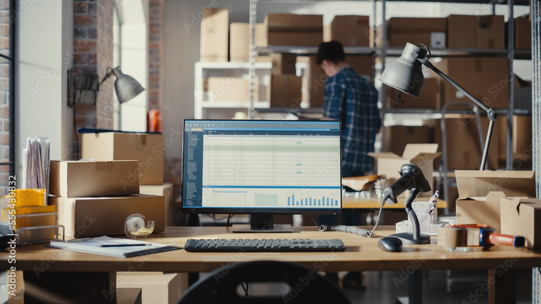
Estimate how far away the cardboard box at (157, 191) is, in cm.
236.8
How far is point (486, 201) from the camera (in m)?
1.43
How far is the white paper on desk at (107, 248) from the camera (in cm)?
120.1
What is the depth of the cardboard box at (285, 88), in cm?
359.0
